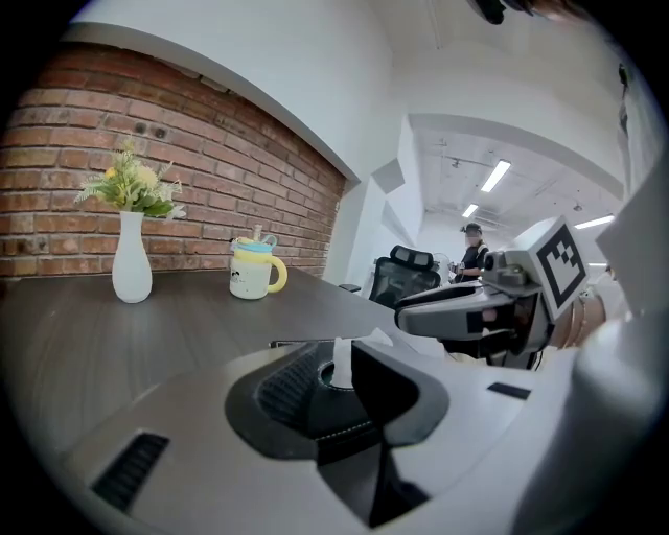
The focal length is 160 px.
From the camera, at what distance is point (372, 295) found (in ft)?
4.035

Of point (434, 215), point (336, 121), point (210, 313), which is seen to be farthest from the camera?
point (434, 215)

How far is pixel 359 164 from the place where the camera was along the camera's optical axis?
37.36 inches

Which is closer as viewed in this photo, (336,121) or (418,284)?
(336,121)

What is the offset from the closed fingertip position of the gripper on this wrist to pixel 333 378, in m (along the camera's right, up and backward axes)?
(-0.010, -0.055, -0.025)

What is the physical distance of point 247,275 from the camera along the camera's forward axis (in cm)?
40.5

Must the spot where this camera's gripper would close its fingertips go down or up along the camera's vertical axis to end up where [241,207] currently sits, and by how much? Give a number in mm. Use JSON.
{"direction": "up", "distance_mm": 301}

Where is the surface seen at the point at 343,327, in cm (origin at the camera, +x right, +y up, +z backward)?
(1.9, -16.8, -42.0)

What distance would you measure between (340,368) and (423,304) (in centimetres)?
10.3

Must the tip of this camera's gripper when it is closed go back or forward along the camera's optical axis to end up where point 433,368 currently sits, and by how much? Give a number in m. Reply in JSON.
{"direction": "back", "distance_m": 0.056}

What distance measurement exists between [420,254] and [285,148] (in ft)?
4.015

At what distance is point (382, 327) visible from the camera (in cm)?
46.8

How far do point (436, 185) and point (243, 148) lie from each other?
15.302 feet

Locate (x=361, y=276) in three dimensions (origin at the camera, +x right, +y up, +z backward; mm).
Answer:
(217, -81, -1371)

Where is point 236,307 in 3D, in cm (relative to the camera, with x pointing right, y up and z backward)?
(-26.0, -10.6, -36.5)

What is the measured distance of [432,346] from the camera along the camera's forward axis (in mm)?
404

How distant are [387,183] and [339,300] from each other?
3.569 feet

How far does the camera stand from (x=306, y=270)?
1050 mm

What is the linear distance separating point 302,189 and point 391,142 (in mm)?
736

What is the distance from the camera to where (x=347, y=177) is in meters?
1.022

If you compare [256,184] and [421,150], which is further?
[421,150]

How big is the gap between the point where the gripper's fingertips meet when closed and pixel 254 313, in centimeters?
34.3

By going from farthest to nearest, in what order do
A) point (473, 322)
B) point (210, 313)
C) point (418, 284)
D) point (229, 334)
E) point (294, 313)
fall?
1. point (418, 284)
2. point (294, 313)
3. point (210, 313)
4. point (229, 334)
5. point (473, 322)

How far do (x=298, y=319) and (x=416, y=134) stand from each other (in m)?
3.302

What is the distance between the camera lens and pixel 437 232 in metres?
4.586

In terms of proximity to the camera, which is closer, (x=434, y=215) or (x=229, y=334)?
(x=229, y=334)

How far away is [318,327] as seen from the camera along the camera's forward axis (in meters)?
0.390
